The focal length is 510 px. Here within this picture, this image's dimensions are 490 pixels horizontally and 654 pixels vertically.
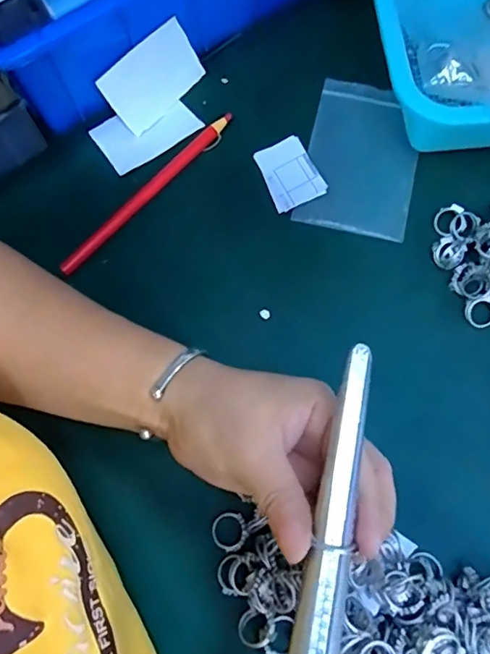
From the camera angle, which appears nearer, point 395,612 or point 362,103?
point 395,612

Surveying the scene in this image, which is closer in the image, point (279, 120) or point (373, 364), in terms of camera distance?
point (373, 364)

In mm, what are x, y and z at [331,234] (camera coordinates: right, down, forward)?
(61, -65, 361)

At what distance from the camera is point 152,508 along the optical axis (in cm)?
31.4

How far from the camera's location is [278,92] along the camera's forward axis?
398mm

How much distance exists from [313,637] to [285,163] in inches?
11.91

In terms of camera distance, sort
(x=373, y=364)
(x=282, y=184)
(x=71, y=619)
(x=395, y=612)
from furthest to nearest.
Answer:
(x=282, y=184), (x=373, y=364), (x=395, y=612), (x=71, y=619)

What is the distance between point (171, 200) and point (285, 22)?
0.177 meters

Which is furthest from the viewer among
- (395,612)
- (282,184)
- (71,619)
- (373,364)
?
(282,184)

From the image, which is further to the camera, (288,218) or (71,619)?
(288,218)

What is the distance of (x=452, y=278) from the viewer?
348 millimetres

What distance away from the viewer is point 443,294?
1.141 ft

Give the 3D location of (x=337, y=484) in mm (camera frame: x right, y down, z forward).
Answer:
(39, 67, 215)

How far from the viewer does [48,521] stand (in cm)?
20.3

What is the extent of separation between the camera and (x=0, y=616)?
17.5cm

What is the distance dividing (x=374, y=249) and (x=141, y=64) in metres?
0.213

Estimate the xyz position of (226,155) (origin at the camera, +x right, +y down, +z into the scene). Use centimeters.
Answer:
(-1.3, -12.7, 38.7)

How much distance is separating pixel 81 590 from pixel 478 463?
238mm

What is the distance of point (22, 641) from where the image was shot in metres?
0.179

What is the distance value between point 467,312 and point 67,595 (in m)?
0.283

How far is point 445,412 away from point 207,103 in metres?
0.286

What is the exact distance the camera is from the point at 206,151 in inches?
15.24

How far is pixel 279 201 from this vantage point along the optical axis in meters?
0.370
